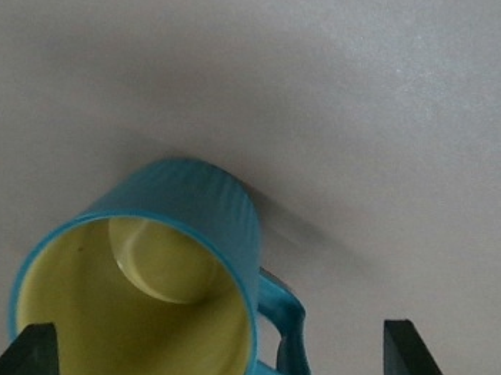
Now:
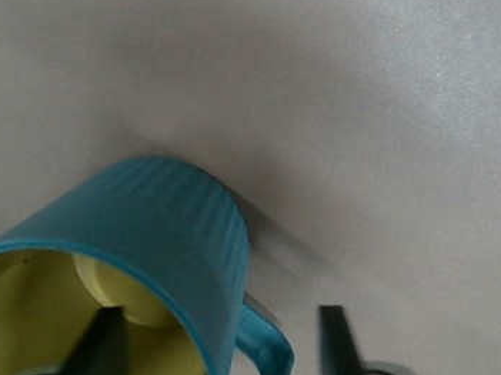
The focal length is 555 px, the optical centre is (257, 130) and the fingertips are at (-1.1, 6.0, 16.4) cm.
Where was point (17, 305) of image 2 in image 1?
[79, 286]
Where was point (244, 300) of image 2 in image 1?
[260, 272]
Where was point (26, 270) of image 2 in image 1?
[81, 257]
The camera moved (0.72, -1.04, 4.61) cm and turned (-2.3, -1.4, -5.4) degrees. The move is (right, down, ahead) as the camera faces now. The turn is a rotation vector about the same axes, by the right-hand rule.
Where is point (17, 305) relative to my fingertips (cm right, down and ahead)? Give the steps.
Match in image 1: (79, 286)
Lens distortion: small
With the camera's turn undone = (79, 286) rotated by (2.3, 1.4, 5.4) degrees = (83, 245)
Parallax in x = 83 − 17 = 66 px
Pixels from centre = 83 − 257 = -174 px
Depth = (focal length × move right − pixels from centre × move ahead) ÷ parallax = (555 × 0.72 − (-174) × 4.61) ÷ 66 = (399.6 − (-802.14)) ÷ 66 = 1201.74 ÷ 66 = 18.2 cm
Right of the camera = (x − centre x) × depth ÷ focal length = (17 − 257) × 18.2 ÷ 555 = -7.9 cm
Down from the camera = (y − centre y) × depth ÷ focal length = (305 − 130) × 18.2 ÷ 555 = 5.7 cm
Offset = (right, down, depth) − fingertips = (-7.9, 5.7, 18.2) − (-1.1, 6.0, 16.4) = (-6.8, -0.3, 1.8) cm
Would the fingertips close on that exact spot? no
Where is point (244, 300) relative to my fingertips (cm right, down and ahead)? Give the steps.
Match in image 1: (260, 272)
Lens distortion: small
With the camera's turn undone = (260, 272) rotated by (2.3, 1.4, 5.4) degrees = (261, 249)
Parallax in y = 249 − 300 = -51 px
Pixels from centre = 249 − 130 = 119 px
Depth = (focal length × move down − pixels from centre × move ahead) ÷ parallax = (555 × (-1.04) − 119 × 4.61) ÷ (-51) = (-577.2 − 548.59) ÷ (-51) = -1125.79 ÷ (-51) = 22.1 cm
Right of the camera = (x − centre x) × depth ÷ focal length = (244 − 257) × 22.1 ÷ 555 = -0.5 cm
Down from the camera = (y − centre y) × depth ÷ focal length = (300 − 130) × 22.1 ÷ 555 = 6.8 cm
Offset = (right, down, depth) − fingertips = (-0.5, 6.8, 22.1) − (-1.1, 6.0, 16.4) = (0.6, 0.8, 5.7) cm
Would the fingertips close on that exact spot? no
